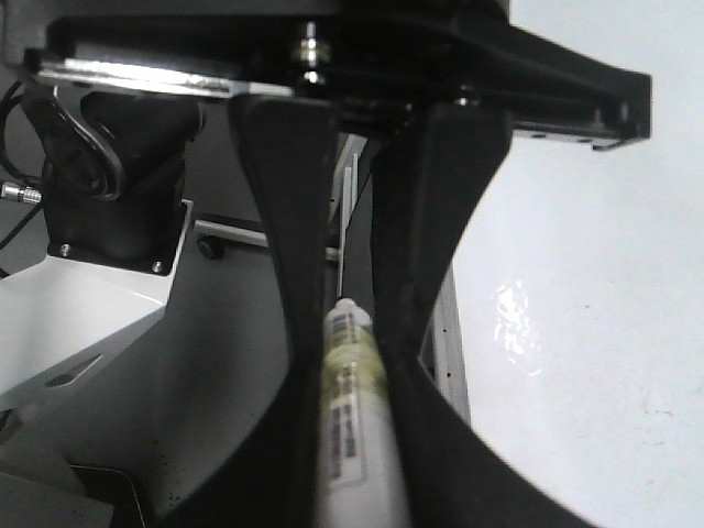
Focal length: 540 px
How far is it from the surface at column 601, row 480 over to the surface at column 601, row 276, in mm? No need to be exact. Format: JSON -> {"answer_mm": 130}
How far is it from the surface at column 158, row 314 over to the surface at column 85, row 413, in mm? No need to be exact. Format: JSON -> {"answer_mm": 813}
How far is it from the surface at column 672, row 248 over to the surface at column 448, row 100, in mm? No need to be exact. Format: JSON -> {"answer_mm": 287}
